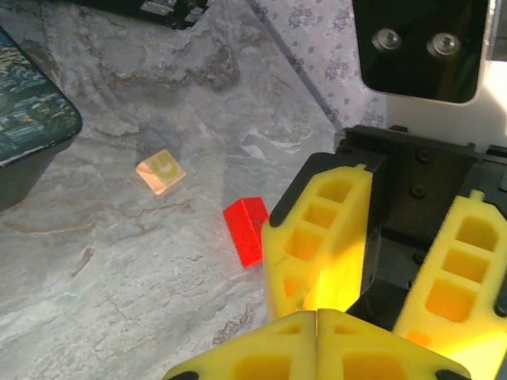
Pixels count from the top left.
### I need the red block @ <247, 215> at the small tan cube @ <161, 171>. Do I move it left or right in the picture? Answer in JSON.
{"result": "left"}

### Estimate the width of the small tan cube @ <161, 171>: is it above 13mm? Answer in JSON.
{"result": true}

